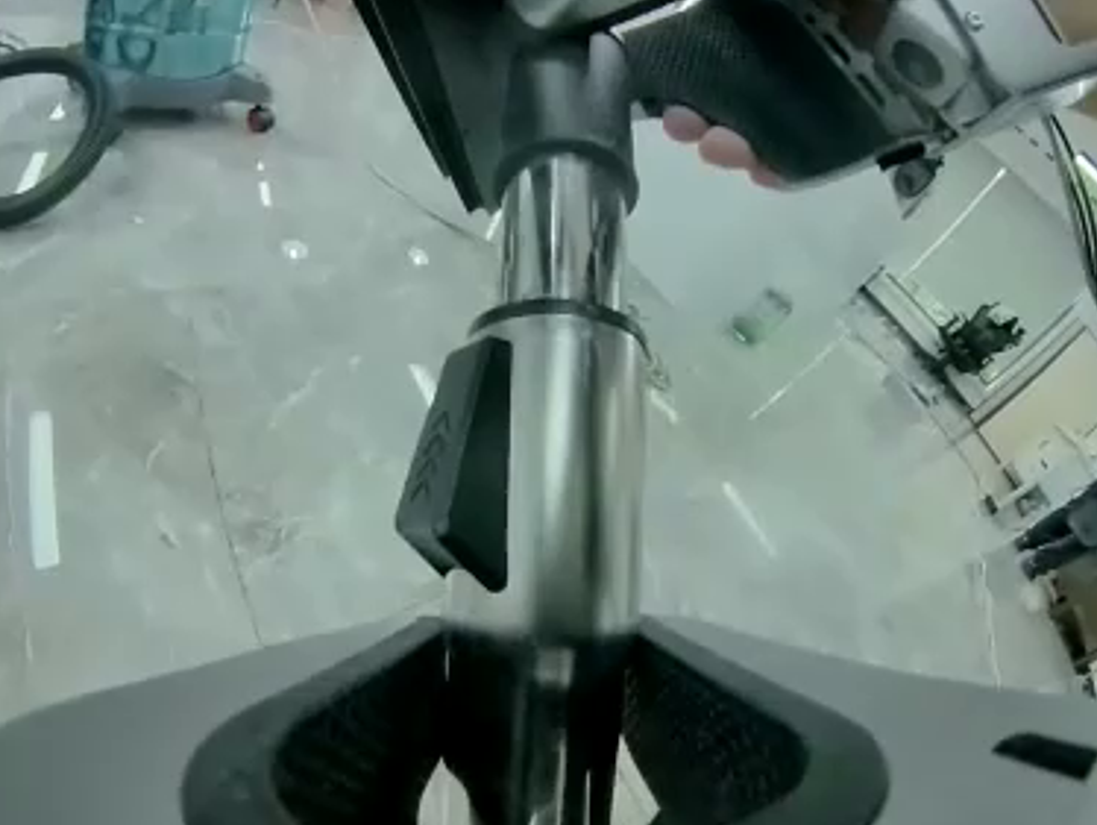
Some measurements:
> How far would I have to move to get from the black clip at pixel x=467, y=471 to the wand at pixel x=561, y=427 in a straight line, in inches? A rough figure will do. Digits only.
1
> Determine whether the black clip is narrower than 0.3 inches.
No.
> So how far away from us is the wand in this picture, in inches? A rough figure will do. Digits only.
4
